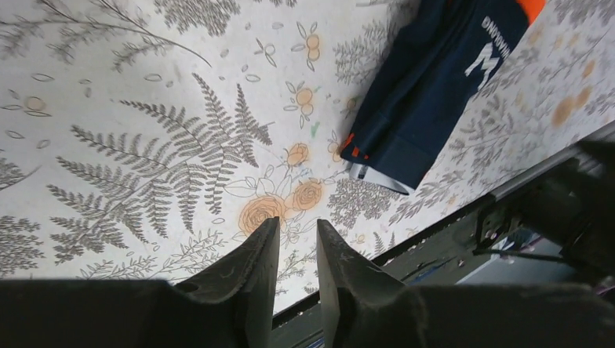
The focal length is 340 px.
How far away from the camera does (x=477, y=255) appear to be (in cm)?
46.6

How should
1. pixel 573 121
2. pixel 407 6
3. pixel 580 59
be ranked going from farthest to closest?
1. pixel 573 121
2. pixel 580 59
3. pixel 407 6

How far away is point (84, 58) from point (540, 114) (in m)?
0.457

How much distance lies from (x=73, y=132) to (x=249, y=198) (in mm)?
119

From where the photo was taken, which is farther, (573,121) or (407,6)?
(573,121)

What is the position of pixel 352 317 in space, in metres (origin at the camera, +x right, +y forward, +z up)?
(0.007, 0.049, -0.021)

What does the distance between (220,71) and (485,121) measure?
28.5 centimetres

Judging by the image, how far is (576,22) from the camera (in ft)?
1.199

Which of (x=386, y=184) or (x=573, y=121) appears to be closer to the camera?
(x=386, y=184)

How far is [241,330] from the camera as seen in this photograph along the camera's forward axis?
2.35 inches

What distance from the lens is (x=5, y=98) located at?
16.2cm

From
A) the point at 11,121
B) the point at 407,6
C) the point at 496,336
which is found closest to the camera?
the point at 496,336

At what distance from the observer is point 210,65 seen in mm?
203

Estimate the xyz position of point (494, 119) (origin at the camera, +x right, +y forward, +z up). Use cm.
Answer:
(20.1, 36.5, 5.8)

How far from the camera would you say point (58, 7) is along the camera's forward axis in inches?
6.25

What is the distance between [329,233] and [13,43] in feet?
0.563

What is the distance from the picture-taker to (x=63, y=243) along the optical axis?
202mm

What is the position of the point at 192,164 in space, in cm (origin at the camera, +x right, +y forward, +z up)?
(-7.6, 22.2, 0.6)

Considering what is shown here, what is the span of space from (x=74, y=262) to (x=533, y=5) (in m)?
0.383

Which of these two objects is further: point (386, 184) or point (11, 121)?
point (386, 184)

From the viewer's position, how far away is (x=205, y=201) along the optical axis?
0.237 metres

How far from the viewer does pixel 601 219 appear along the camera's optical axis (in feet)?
1.220

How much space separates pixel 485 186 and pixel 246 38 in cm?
34.1
